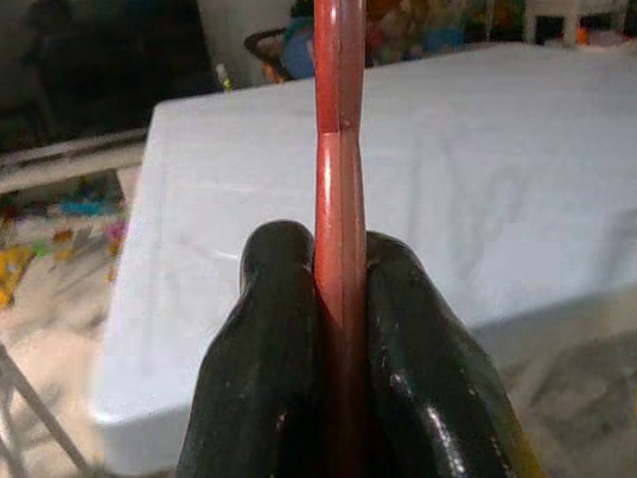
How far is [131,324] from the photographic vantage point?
1.031ft

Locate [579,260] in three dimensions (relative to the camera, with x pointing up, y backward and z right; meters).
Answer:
(-0.014, -0.319, 0.168)

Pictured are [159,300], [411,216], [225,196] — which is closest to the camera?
[159,300]

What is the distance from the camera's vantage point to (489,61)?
912 mm

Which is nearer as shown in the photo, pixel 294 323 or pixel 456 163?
pixel 294 323

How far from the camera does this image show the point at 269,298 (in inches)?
2.75

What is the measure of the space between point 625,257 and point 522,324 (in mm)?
99

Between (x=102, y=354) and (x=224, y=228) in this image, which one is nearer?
(x=102, y=354)

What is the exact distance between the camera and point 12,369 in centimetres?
76.5

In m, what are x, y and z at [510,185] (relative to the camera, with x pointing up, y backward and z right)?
(0.046, -0.421, 0.165)

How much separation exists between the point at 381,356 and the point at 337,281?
15mm

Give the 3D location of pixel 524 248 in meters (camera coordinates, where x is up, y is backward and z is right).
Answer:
(-0.006, -0.335, 0.140)

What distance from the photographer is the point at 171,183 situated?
52.8cm

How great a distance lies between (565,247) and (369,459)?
0.310 metres

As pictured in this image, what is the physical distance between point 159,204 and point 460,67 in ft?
2.165

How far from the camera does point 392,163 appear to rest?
495mm

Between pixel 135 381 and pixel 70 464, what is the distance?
100.5 centimetres

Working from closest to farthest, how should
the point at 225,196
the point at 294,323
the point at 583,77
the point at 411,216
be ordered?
the point at 294,323 → the point at 411,216 → the point at 225,196 → the point at 583,77

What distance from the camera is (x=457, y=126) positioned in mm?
576

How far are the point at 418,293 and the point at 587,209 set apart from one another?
359 mm

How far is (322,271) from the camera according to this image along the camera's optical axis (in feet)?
0.251

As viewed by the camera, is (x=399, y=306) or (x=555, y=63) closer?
(x=399, y=306)

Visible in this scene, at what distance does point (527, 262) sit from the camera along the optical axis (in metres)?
0.321
